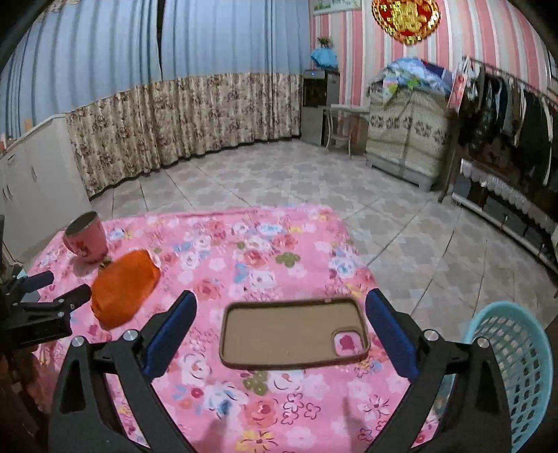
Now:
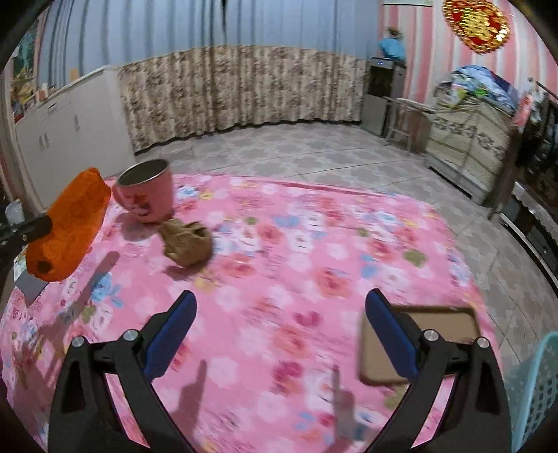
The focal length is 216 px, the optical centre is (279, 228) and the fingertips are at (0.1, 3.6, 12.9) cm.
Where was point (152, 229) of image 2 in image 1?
[93, 266]
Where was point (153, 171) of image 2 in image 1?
[87, 222]
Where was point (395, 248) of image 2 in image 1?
[269, 254]
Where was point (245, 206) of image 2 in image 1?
[154, 240]
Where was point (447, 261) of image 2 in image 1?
[329, 257]
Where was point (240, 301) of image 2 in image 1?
[144, 309]
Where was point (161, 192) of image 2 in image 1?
[95, 237]
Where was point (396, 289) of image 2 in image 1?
[262, 288]
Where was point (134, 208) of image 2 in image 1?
[78, 252]
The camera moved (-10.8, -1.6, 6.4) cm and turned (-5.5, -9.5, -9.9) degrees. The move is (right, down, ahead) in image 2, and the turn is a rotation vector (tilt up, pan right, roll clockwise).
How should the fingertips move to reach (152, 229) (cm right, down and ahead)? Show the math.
Match in image 1: (93, 266)
Lens distortion: too large to triangulate
Depth by eye ≈ 25.2 cm
Right of the camera ≈ -17.1 cm
Down from the camera ≈ 0.1 cm
Offset = (right, down, depth) - fingertips = (-17.1, 0.1, 25.2) - (0.1, 3.6, 12.9) = (-17.2, -3.5, 12.3) cm
Would closing now pinch that exact spot? no
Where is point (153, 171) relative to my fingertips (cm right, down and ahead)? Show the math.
Match in image 1: (87, 222)
Lens distortion: too large to triangulate
Depth by eye ≈ 25.9 cm
Right of the camera ≈ -17.8 cm
Down from the camera ≈ -8.0 cm
Offset = (right, down, depth) - fingertips = (-17.8, -8.0, 25.9) - (0.1, 3.6, 12.9) = (-17.9, -11.6, 13.0) cm
Would closing now pinch that exact spot? no
